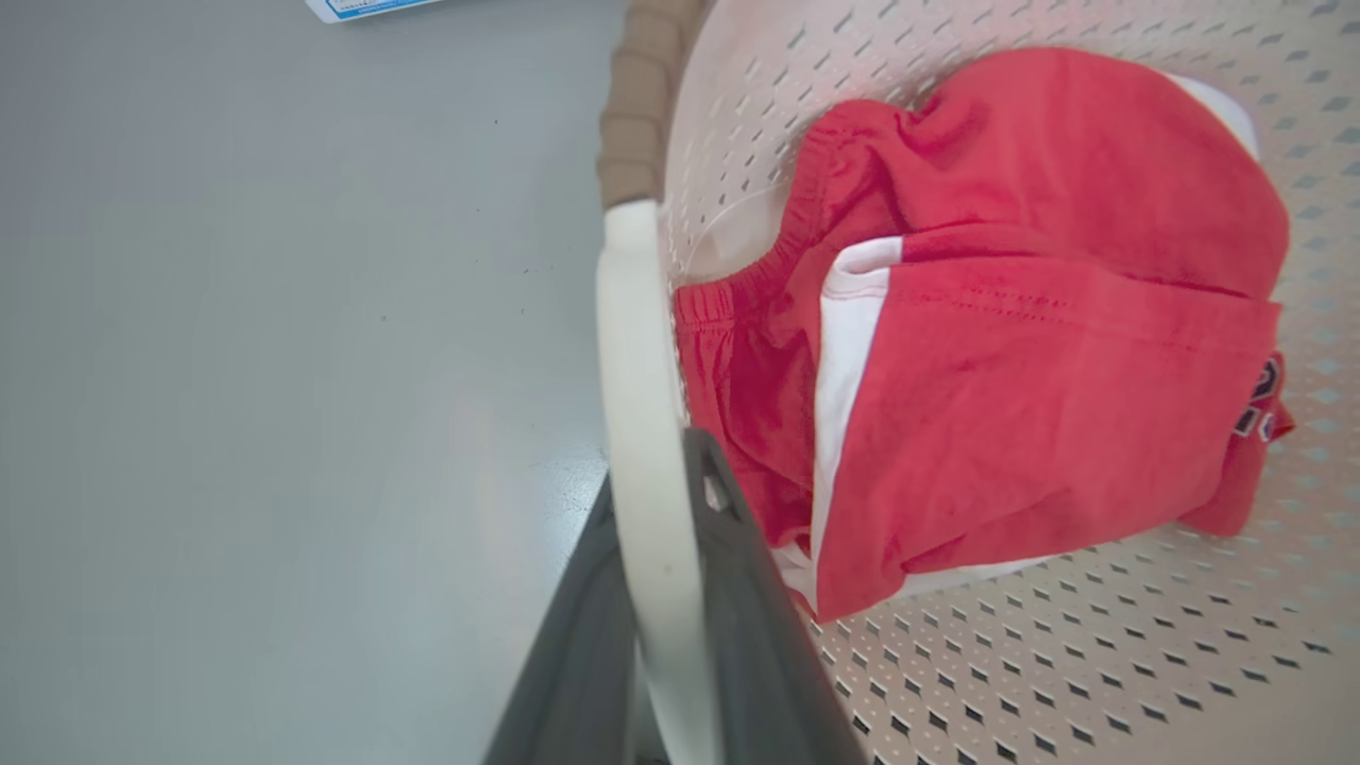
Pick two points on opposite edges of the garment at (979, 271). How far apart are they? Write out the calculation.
Physical span ~ 15.5 cm
Edge pixels: (938, 89), (1043, 556)
Apparent span = sqrt((1043 - 938)**2 + (556 - 89)**2) = 479 px
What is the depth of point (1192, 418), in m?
0.152
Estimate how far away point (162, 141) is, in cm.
37.3
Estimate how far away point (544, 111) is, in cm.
38.0
